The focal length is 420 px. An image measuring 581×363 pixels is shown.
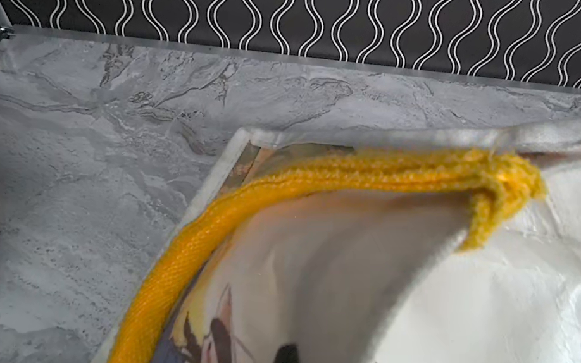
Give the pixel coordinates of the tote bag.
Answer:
[479,359]

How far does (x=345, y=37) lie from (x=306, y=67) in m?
0.07

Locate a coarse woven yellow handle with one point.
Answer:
(378, 166)

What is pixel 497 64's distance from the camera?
1.810 feet

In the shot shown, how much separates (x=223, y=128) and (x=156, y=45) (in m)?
0.16

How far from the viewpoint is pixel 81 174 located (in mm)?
415

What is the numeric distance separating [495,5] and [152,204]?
1.477ft

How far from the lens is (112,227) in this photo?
0.39m

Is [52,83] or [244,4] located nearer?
[52,83]

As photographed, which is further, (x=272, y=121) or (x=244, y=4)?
(x=244, y=4)

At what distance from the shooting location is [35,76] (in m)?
0.48

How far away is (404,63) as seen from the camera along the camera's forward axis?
559 millimetres

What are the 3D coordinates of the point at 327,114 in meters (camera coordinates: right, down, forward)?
(0.044, -0.074, 0.485)

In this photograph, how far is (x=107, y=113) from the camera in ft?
1.51

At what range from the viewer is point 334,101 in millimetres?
497

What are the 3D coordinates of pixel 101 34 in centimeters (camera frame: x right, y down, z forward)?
(-24.5, -18.2, 55.7)

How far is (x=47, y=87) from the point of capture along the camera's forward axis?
472 mm

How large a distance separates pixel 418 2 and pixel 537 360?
1.368 feet
